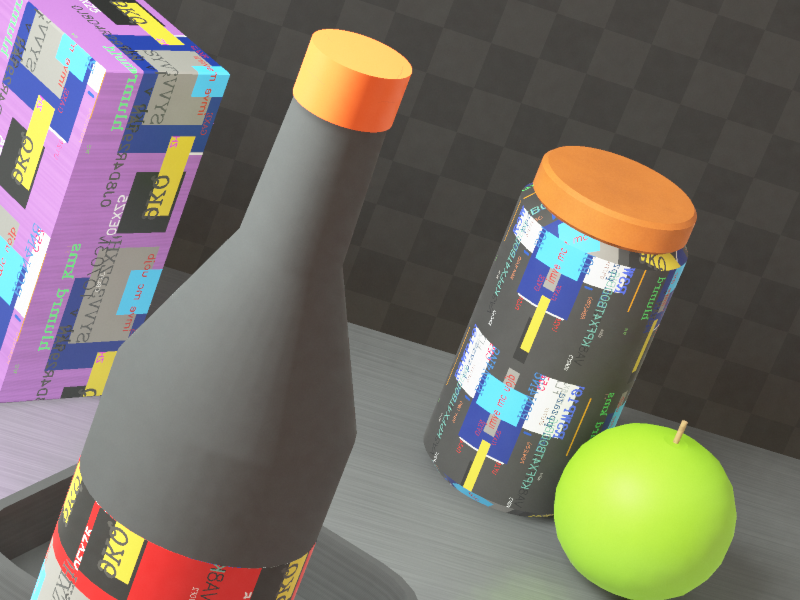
1. Which one is farther, camera-wise: the bottle at [239, 375] or the jar at [559, 326]? Tell me briefly.
My answer is the jar.
2. Give me the depth of the spot at pixel [163, 122]. Measure in cm. Tell me briefly.
Approximately 116.5 centimetres.
3. distance from camera to the spot at pixel [278, 467] (cm)? Tell me briefly.
Depth: 83.4 centimetres.
4. Relative to the spot at pixel [111, 92], how far back does the spot at pixel [778, 425] sit (cm)? Tell me briefly.
That's about 34.0 centimetres.
5. Is the spot at pixel [448, 341] farther from the camera than the spot at pixel [354, 68], or is it the other way around? Tell me briefly.
I'd go with the spot at pixel [448, 341].
6. Along the viewing direction, how far away is the spot at pixel [349, 551] (cm)? Tell me briefly.
112.1 centimetres.
